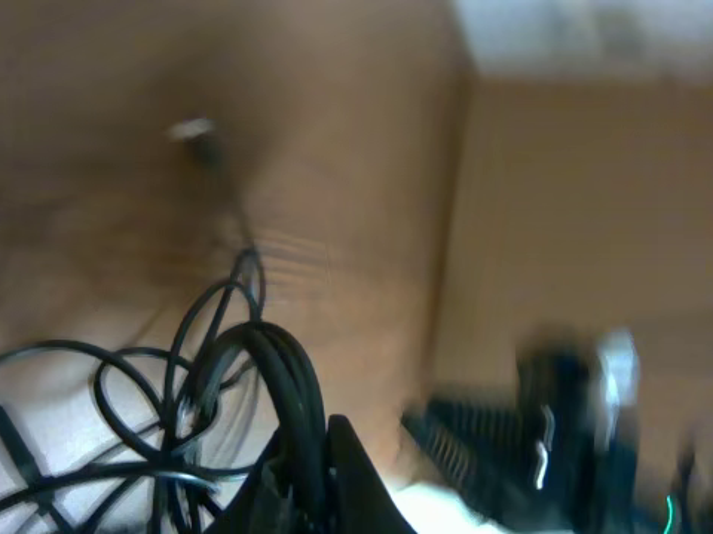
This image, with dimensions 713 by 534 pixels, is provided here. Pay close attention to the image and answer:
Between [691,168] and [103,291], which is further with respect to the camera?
[691,168]

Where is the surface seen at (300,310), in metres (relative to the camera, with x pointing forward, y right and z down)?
(0.384, -0.045, 0.035)

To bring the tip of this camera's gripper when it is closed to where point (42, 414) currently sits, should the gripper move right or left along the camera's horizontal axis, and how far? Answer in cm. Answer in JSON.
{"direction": "left", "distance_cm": 11.6}

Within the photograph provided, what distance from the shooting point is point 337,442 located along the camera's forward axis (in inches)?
3.11

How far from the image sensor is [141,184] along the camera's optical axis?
0.21m

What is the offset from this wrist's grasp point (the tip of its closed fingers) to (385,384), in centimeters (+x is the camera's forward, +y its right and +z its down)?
(58.1, 4.6, 13.1)

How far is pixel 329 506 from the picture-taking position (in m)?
0.07

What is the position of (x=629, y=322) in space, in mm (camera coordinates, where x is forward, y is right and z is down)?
(840, 459, 94)

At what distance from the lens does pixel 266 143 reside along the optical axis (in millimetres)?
298

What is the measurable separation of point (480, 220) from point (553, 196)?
133 mm

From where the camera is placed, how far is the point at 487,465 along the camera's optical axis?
0.26m

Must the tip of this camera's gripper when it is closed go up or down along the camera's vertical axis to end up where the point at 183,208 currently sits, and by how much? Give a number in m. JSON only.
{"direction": "up", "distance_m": 0.063}

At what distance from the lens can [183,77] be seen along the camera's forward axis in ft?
0.73

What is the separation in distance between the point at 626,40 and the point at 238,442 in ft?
2.69

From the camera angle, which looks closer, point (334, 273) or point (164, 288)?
point (164, 288)

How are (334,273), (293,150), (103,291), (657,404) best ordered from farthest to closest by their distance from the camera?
(657,404) → (334,273) → (293,150) → (103,291)

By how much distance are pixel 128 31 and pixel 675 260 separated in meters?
0.89

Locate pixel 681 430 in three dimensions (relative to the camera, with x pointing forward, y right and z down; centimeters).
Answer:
(80.3, 52.1, 26.5)

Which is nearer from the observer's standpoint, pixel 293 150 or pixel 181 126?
pixel 181 126

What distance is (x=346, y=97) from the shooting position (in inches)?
15.68

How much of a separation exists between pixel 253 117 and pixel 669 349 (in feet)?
2.68

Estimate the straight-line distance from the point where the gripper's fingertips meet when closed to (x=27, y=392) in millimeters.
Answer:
140

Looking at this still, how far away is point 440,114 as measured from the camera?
28.42 inches

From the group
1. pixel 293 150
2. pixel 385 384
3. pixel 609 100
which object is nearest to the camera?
pixel 293 150

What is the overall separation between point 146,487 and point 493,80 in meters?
0.93

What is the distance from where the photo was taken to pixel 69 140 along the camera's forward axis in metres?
0.17

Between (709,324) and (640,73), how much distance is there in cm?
43.9
